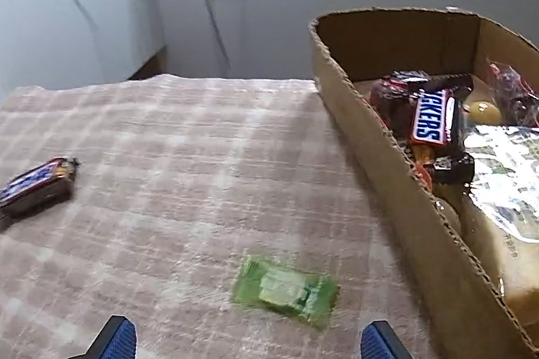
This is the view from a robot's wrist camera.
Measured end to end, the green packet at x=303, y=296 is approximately 4.9 cm.
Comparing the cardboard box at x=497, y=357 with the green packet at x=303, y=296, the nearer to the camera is the cardboard box.
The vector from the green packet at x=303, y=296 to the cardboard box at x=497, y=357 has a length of 9.1 cm.
